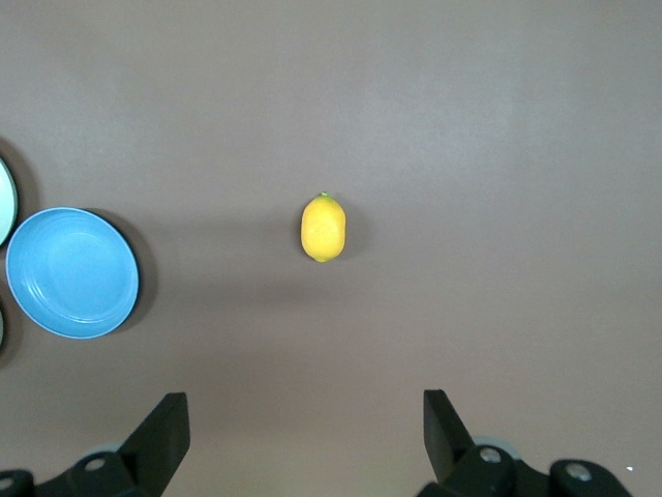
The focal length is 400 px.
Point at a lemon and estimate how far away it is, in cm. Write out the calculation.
Location: (323, 222)
Edge pixels: (323, 192), (323, 261)
Span in pixels = 261 - 192 = 69 px
Physical span ~ 9.3 cm
Depth = focal length * physical span / span in pixels = 400 * 9.3 / 69 = 53.9 cm
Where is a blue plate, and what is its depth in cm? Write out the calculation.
Location: (72, 268)
Edge pixels: (7, 272), (137, 272)
Span in pixels = 137 - 7 = 130 px
Physical span ~ 19.3 cm
Depth = focal length * physical span / span in pixels = 400 * 19.3 / 130 = 59.4 cm
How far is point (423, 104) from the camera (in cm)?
53.4
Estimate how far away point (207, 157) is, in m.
0.564
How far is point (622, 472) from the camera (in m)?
0.616
